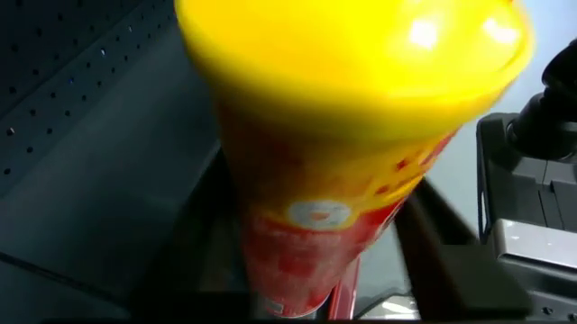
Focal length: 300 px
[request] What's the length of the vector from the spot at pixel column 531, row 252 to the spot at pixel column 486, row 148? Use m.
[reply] 0.170
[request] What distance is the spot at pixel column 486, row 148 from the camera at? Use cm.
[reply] 47.2
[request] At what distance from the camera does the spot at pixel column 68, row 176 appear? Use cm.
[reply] 27.3
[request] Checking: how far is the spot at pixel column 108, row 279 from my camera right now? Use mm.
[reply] 226
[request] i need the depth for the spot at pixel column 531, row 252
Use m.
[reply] 0.369
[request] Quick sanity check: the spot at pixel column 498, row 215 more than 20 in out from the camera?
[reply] nope
